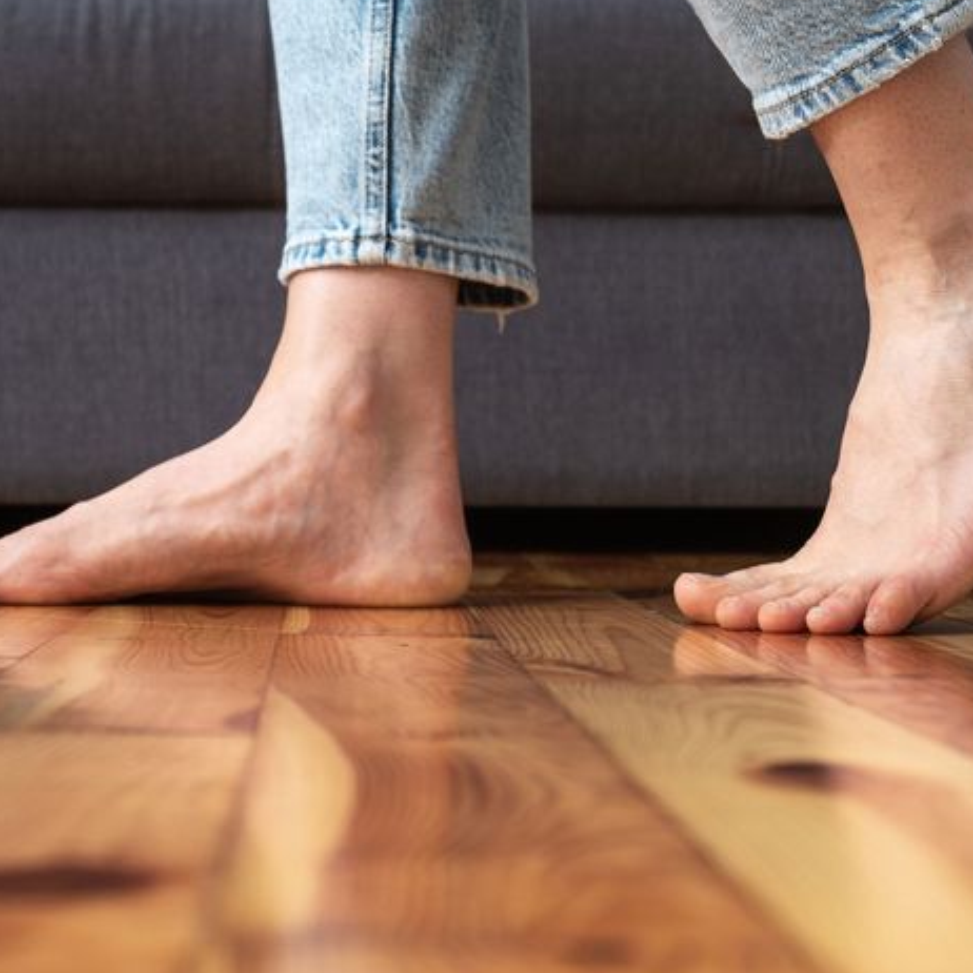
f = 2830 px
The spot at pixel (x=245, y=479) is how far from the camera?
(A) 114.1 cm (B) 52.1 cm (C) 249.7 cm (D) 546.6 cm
A
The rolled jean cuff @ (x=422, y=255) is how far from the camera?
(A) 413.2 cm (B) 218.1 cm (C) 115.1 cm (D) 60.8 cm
C
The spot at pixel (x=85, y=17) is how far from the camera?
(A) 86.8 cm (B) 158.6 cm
B
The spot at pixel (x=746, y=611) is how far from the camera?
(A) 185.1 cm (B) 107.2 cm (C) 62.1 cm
B
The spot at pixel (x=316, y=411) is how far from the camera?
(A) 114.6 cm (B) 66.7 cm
A
